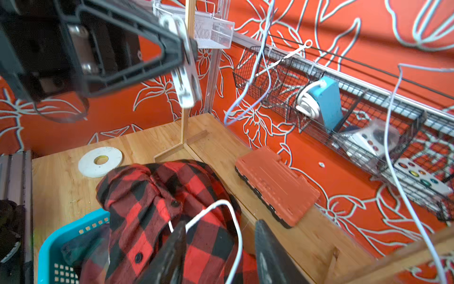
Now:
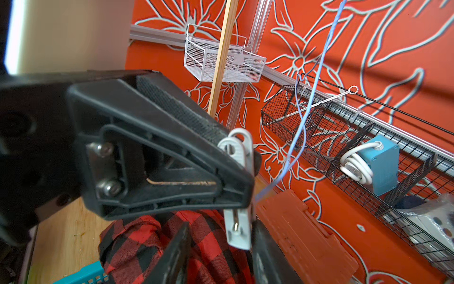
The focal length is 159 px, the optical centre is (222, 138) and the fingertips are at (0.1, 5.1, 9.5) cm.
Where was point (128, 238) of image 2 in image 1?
[122, 180]
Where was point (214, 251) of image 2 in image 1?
[199, 188]
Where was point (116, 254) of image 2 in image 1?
[113, 192]
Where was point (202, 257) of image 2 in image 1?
[190, 192]
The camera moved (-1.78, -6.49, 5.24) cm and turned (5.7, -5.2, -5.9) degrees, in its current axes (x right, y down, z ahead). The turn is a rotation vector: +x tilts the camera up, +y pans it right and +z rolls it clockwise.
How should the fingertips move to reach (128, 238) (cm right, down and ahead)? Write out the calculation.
Same point in image 1: (122, 180)
Lens distortion: small
Corrected for the turn = (122, 180) rotated by (-5.7, 5.2, 5.9) degrees = (134, 185)
Parallax in y = 185 - 238 = -53 px
Pixels from centre = 185 - 138 = 47 px
Depth = (focal length * move down - pixels from centre * move ahead) / parallax = (159 * (-6.49) - 47 * 5.24) / (-53) = (-1031.91 - 246.28) / (-53) = -1278.19 / (-53) = 24.1 cm
Right of the camera ~ -14.1 cm
Down from the camera ~ 14.2 cm
Offset = (right, down, depth) - fingertips = (-14.1, 14.2, 24.1) - (0.1, 5.1, 9.5) = (-14.2, 9.1, 14.6) cm
Between the fingers? no
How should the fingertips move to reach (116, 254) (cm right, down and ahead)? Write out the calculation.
Same point in image 1: (113, 192)
Lens distortion: small
Corrected for the turn = (113, 192) rotated by (-5.7, 5.2, 5.9) degrees = (124, 196)
Parallax in y = 196 - 254 = -58 px
Pixels from centre = 196 - 138 = 58 px
Depth = (focal length * move down - pixels from centre * move ahead) / parallax = (159 * (-6.49) - 58 * 5.24) / (-58) = (-1031.91 - 303.92) / (-58) = -1335.83 / (-58) = 23.0 cm
Right of the camera ~ -15.3 cm
Down from the camera ~ 15.7 cm
Offset = (right, down, depth) - fingertips = (-15.3, 15.7, 23.0) - (0.1, 5.1, 9.5) = (-15.4, 10.6, 13.5) cm
Between the fingers? no
